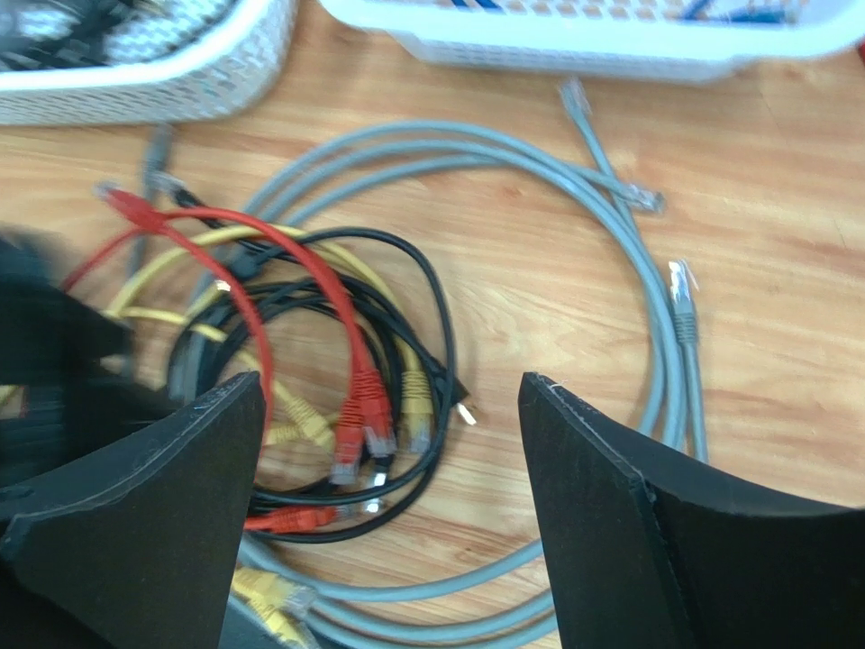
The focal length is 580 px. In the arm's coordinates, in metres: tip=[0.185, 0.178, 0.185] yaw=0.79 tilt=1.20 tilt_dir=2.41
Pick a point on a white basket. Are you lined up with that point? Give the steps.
White basket: pixel (201, 84)
Where the gripper would land, going straight down: (433, 451)
Gap right in the image: about -0.126 m
Gap up in the image: about 0.206 m
Image right, in the arm's axes = (cos(yaw), sin(yaw)) = (cos(0.79), sin(0.79)) = (0.704, 0.710)
Image up, in the arm's axes = (-sin(yaw), cos(yaw)) = (-0.710, 0.704)
Move = gap right * image right + gap up * image up = -0.126 * (0.704, 0.710) + 0.206 * (-0.710, 0.704) = (-0.235, 0.056) m
Target = tip + move = (0.185, 0.178) + (-0.235, 0.056) = (-0.050, 0.234) m
Length of the move = sqrt((-0.235)^2 + 0.056^2) = 0.242 m
Lined up (within 0.02 m)? 0.242 >= 0.02, so no
